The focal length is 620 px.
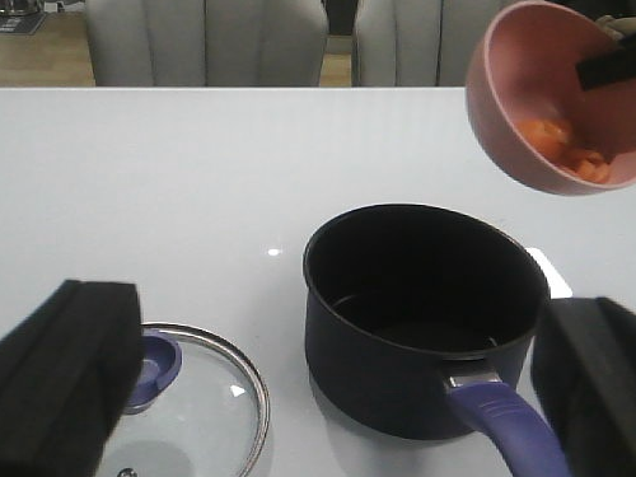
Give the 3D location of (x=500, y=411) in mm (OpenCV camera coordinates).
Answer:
(93, 87, 324)

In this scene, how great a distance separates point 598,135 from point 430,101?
54.0cm

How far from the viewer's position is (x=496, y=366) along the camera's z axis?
0.37 m

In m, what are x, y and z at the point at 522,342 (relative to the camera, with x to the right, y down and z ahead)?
(0.122, 0.062, 0.376)

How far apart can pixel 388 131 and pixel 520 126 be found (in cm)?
42.6

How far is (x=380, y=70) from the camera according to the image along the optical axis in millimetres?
1327

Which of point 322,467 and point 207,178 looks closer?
point 322,467

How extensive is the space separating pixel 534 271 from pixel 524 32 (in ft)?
0.53

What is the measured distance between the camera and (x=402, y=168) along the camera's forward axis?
744 mm

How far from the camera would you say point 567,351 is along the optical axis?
0.09m

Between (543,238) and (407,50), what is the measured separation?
0.85 m

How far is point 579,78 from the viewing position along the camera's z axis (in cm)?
40.7

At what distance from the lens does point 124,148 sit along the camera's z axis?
74.2 cm

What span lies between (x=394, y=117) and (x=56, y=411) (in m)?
0.82

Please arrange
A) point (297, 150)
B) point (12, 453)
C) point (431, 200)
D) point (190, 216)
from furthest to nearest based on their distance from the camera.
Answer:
point (297, 150), point (431, 200), point (190, 216), point (12, 453)

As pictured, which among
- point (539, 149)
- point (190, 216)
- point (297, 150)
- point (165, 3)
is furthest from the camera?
point (165, 3)

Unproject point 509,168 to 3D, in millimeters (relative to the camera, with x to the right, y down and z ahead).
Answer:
(113, -41, 363)

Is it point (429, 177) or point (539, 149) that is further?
point (429, 177)

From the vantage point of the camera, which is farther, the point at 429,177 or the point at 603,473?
the point at 429,177

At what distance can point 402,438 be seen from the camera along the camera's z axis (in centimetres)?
42.8

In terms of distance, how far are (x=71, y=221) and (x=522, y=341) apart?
1.428 ft

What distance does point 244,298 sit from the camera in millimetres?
533

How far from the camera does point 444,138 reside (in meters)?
0.82
